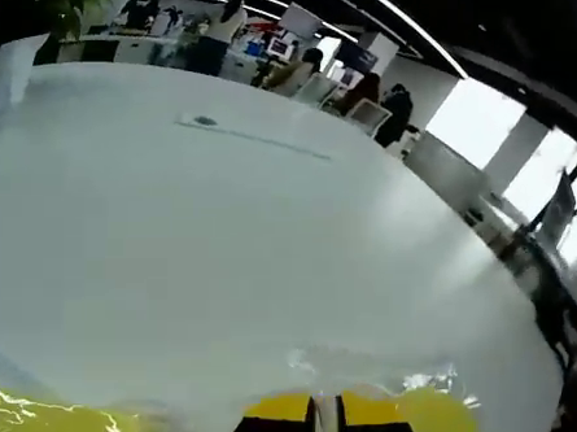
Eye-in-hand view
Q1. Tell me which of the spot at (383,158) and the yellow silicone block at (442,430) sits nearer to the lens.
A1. The yellow silicone block at (442,430).

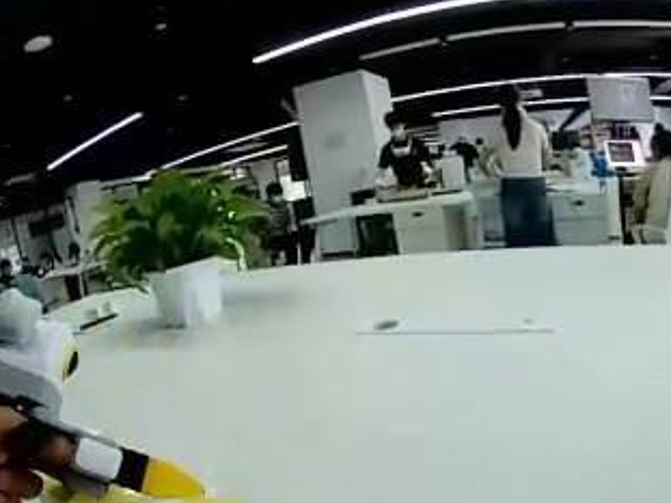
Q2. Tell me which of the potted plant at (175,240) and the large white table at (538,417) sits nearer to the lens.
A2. The large white table.

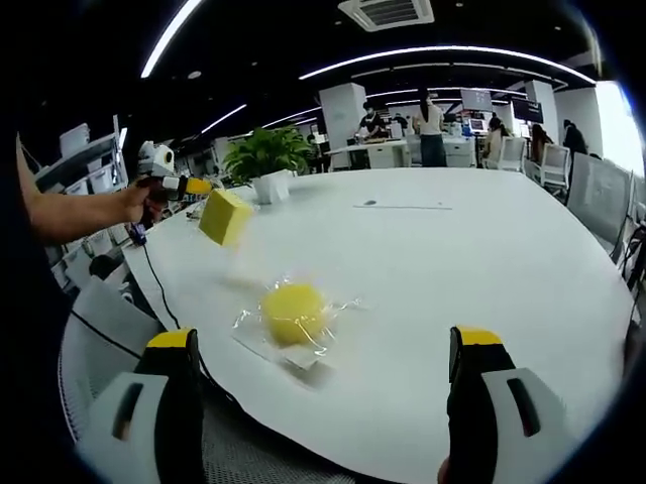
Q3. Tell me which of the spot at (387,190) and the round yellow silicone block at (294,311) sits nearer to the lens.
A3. The round yellow silicone block at (294,311).

